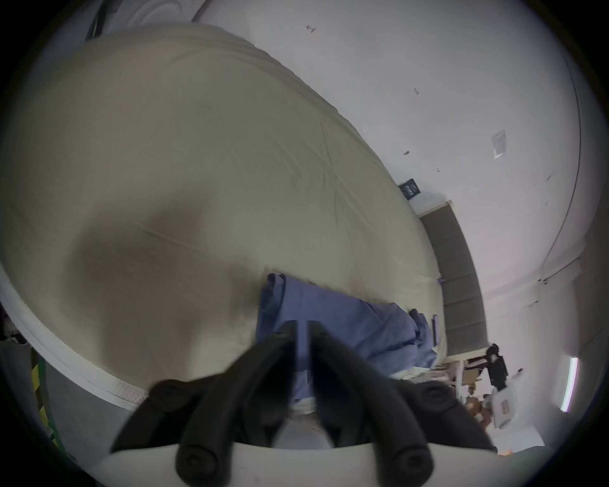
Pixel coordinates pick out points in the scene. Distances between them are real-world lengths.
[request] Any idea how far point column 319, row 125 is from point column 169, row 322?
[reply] 54.8 centimeters.
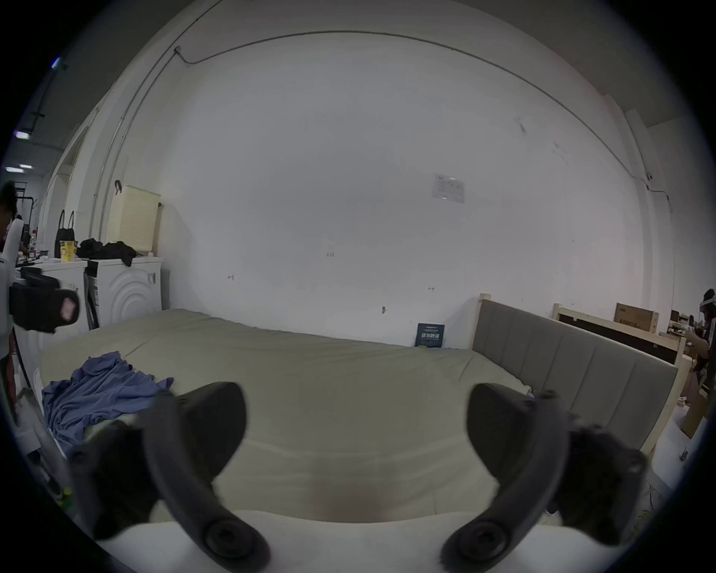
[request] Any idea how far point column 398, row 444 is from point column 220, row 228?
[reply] 147.9 centimeters.
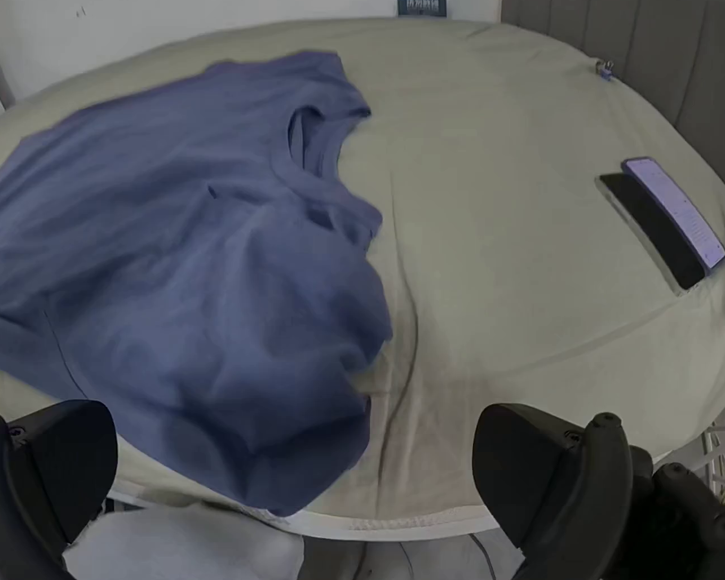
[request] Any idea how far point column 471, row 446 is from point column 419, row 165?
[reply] 21.2 centimeters.
